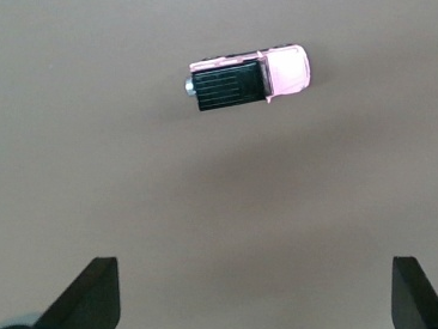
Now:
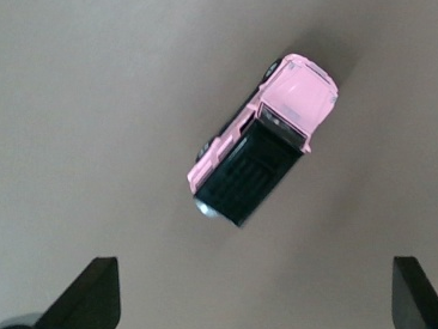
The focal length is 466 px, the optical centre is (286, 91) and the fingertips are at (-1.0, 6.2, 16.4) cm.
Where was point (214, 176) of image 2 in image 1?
[211, 72]
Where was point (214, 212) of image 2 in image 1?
[194, 92]
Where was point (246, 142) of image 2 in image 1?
[243, 68]
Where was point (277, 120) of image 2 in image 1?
[266, 71]
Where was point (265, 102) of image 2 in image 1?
[268, 57]
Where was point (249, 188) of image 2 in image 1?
[224, 93]
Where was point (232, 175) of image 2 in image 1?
[221, 79]
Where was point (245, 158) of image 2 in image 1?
[236, 75]
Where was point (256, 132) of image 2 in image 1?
[252, 67]
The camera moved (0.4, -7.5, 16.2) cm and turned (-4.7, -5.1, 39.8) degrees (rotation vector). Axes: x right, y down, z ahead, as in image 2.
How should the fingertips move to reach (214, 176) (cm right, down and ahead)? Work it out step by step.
Match in image 1: (211, 72)
Lens distortion: small
With the camera's turn undone = (211, 72) rotated by (4.7, 5.1, -39.8) degrees = (242, 75)
Disparity in y = 75 − 176 = -101 px
Pixels from centre = 75 − 91 = -16 px
Depth = (focal length × move down − pixels from centre × move ahead) ÷ disparity = (466 × (-7.5) − (-16) × 16.2) ÷ (-101) = (-3495 − (-259.2)) ÷ (-101) = -3235.8 ÷ (-101) = 32.0 cm
Right of the camera = (x − centre x) × depth ÷ focal length = (214 − 286) × 32.0 ÷ 466 = -4.9 cm
Down from the camera = (y − centre y) × depth ÷ focal length = (176 − 91) × 32.0 ÷ 466 = 5.8 cm
Offset = (right, down, depth) − fingertips = (-4.9, 5.8, 32.0) − (-1.0, 6.2, 16.4) = (-3.9, -0.4, 15.6) cm
Between the fingers? no
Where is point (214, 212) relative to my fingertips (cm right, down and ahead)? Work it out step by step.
Match in image 1: (194, 92)
Lens distortion: small
With the camera's turn undone = (194, 92) rotated by (4.7, 5.1, -39.8) degrees = (242, 101)
Disparity in y = 101 − 212 = -111 px
Pixels from centre = 101 − 91 = 10 px
Depth = (focal length × move down − pixels from centre × move ahead) ÷ disparity = (466 × (-7.5) − 10 × 16.2) ÷ (-111) = (-3495 − 162) ÷ (-111) = -3657 ÷ (-111) = 32.9 cm
Right of the camera = (x − centre x) × depth ÷ focal length = (214 − 286) × 32.9 ÷ 466 = -5.1 cm
Down from the camera = (y − centre y) × depth ÷ focal length = (212 − 91) × 32.9 ÷ 466 = 8.5 cm
Offset = (right, down, depth) − fingertips = (-5.1, 8.5, 32.9) − (-1.0, 6.2, 16.4) = (-4.1, 2.3, 16.5) cm
Between the fingers? no
